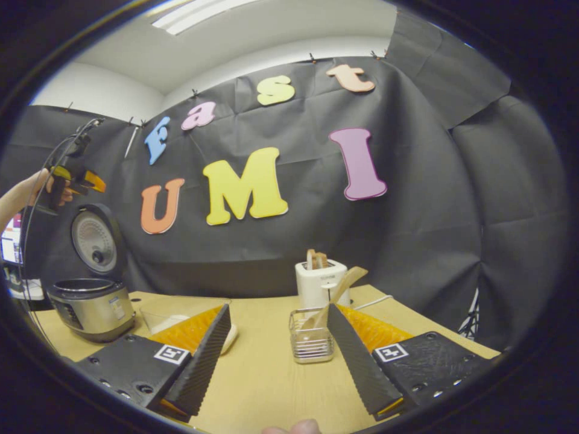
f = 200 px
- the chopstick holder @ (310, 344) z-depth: 27 cm.
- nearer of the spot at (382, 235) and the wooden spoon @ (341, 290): The wooden spoon @ (341, 290).
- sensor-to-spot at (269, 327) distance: 45 cm.
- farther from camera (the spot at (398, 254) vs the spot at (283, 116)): The spot at (283, 116).
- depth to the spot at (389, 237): 67 cm.
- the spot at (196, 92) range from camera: 101 cm.
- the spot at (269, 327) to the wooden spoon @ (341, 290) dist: 26 cm.
